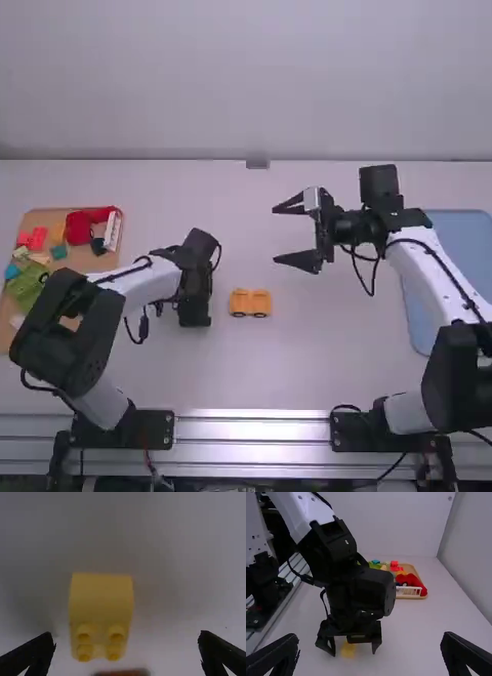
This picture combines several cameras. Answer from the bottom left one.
Input: how wide is the loose yellow block at pixel (x=101, y=607), more than 49 mm?
A: Yes
B: No
Output: B: No
Input: distance from camera to the loose yellow block at pixel (x=101, y=607)?
A: 152 mm
B: 70 mm
Output: B: 70 mm
Input: The length of the loose yellow block at pixel (x=101, y=607) is what?
A: 25 mm
B: 100 mm
C: 50 mm
Output: C: 50 mm
